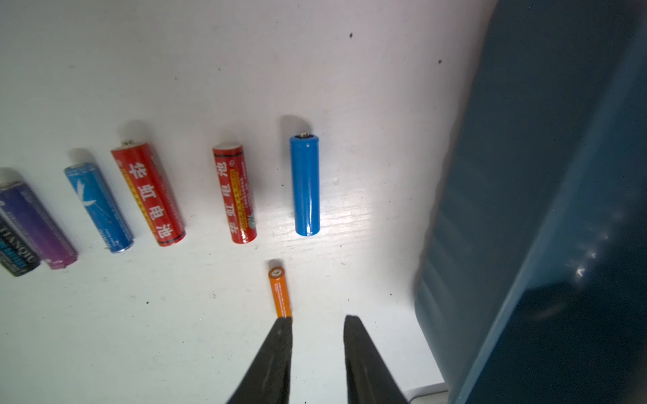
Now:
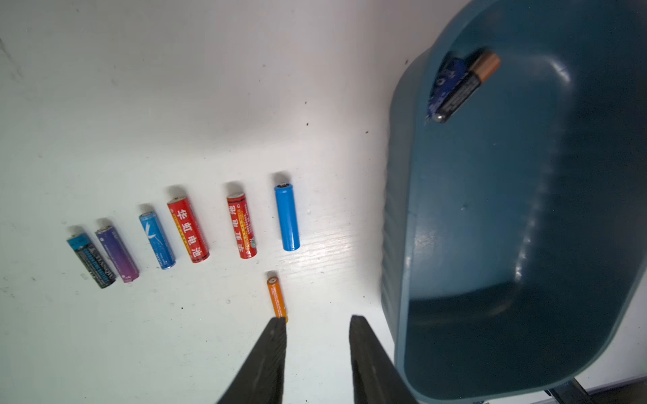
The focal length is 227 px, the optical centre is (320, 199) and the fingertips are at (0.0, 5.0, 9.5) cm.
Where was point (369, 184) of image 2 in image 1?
[427, 146]
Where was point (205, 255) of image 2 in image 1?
[178, 236]
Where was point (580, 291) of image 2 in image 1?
out of view
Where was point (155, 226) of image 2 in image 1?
[94, 187]
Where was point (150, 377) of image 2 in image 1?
[108, 382]
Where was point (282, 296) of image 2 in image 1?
[287, 292]
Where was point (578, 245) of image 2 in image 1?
out of view
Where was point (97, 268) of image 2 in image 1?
[3, 247]
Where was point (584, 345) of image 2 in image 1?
out of view
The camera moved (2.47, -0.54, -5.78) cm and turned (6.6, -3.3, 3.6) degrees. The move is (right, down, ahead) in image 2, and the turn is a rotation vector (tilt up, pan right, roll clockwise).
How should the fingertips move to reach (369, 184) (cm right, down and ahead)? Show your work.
Same point in image 1: (427, 146)
Lens distortion: small
With the camera's turn undone = (427, 146) rotated by (-6.6, 3.3, -3.6) degrees = (438, 165)
Disparity in x = 438 − 369 = 69 px
Pixels from centre = 438 − 320 = 118 px
Depth = (focal length × move right − pixels from centre × move ahead) / disparity = (227 × 2.47 − 118 × (-5.78)) / 69 = (560.69 − (-682.04)) / 69 = 1242.73 / 69 = 18.0 cm
Right of the camera = (x − centre x) × depth / focal length = (369 − 320) × 18.0 / 227 = 3.9 cm
Down from the camera = (y − centre y) × depth / focal length = (184 − 199) × 18.0 / 227 = -1.2 cm
From the fingertips = (right, down, depth) − fingertips = (3.9, -1.2, 18.0) − (0.0, 5.0, 9.5) = (3.9, -6.2, 8.5) cm
If I closed now, would that point be between the fingertips? no
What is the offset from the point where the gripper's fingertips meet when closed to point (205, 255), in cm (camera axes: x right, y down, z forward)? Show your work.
Same point in image 1: (178, 236)
Lens distortion: small, but non-square pixels can throw off triangulation
Depth by eye ≈ 17.5 cm
Right of the camera ≈ -8.9 cm
Down from the camera ≈ 4.1 cm
From the fingertips = (right, down, depth) − fingertips = (-8.9, 4.1, 17.5) − (0.0, 5.0, 9.5) = (-8.9, -0.9, 8.0) cm
If I closed now, would that point be between the fingertips? no
